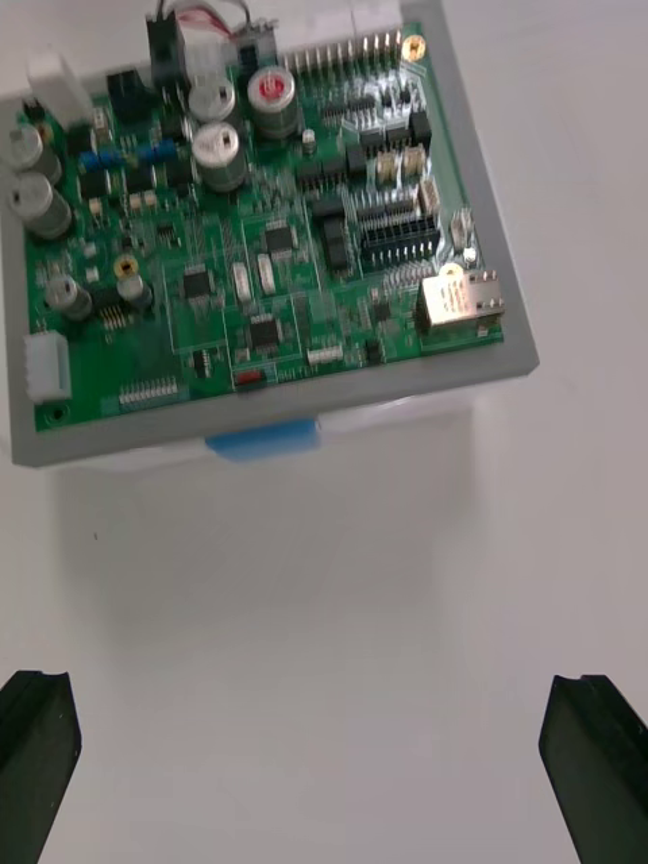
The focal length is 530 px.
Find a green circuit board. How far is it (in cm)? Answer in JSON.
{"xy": [203, 334], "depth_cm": 19.3}
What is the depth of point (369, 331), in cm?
18.7
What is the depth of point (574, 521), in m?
0.31
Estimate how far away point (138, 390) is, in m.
0.19
